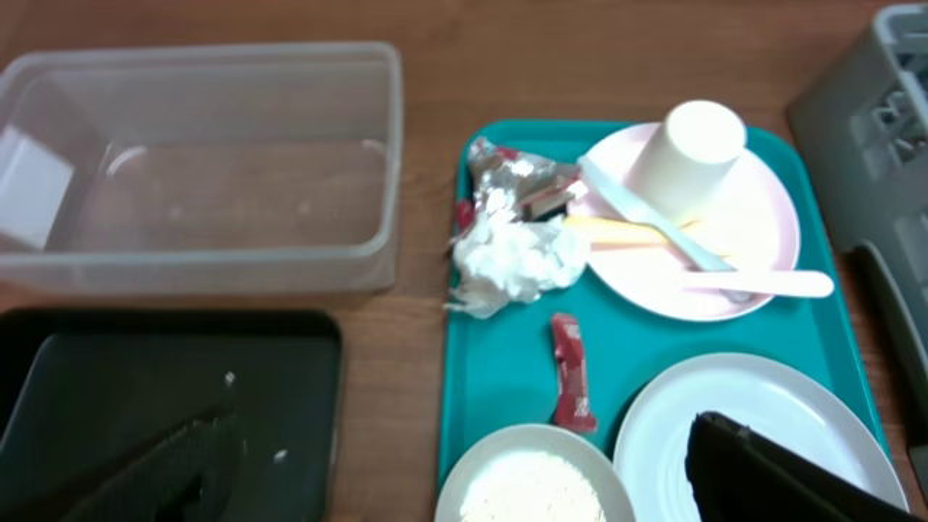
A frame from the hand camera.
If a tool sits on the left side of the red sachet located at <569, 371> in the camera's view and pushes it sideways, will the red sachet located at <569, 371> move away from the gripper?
Yes.

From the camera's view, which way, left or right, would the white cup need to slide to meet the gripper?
Left.

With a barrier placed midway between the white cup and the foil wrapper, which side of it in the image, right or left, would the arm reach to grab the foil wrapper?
Left.

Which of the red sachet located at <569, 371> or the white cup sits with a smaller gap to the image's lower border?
The red sachet.

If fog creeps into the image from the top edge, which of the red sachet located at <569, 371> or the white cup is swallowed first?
The white cup.

